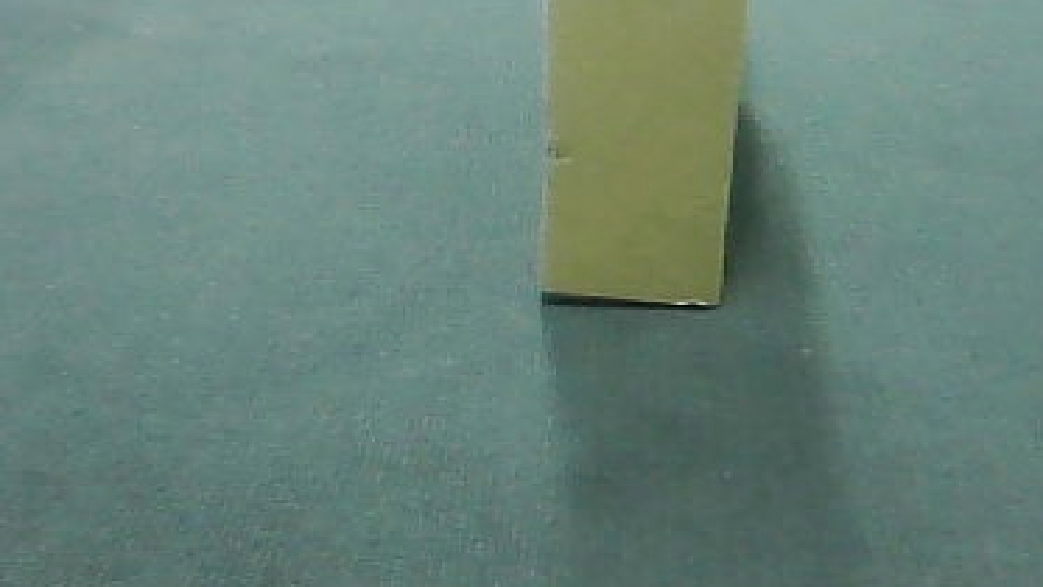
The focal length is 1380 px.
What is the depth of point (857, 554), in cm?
30.4
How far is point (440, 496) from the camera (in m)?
0.330
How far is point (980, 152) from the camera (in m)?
0.548
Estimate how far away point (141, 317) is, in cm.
42.7
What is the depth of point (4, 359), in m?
0.404
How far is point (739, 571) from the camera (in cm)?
30.0
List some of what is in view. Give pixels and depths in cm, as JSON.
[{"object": "dark grey conveyor belt", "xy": [127, 197], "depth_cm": 52.5}]
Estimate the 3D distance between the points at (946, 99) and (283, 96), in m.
0.302
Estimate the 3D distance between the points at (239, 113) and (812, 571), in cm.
40.3
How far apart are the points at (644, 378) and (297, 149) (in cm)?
24.9
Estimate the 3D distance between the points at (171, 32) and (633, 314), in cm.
43.9
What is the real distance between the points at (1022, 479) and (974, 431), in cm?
2.4
